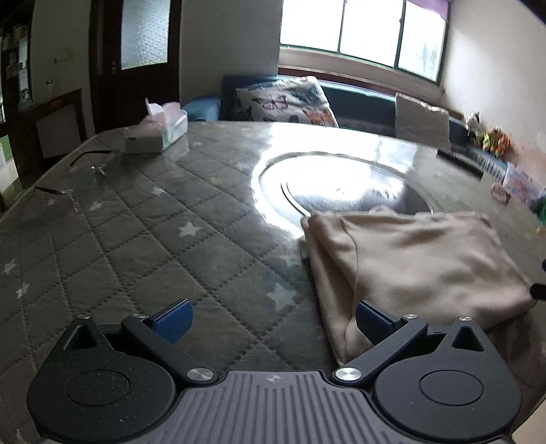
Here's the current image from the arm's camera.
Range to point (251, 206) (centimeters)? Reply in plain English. Roughly 29.1 centimeters from the viewpoint.
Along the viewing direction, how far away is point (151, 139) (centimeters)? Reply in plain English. 38.2 centimeters, roughly.
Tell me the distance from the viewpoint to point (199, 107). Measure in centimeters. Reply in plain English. 127.1 centimeters from the camera.
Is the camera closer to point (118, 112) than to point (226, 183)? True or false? False
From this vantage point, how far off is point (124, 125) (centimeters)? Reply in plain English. 189.0 centimeters.
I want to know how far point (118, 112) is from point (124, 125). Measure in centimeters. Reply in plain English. About 15.3 centimeters.
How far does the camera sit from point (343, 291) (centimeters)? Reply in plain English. Roughly 18.6 centimeters.
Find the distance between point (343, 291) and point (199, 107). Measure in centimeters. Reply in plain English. I get 143.7 centimeters.
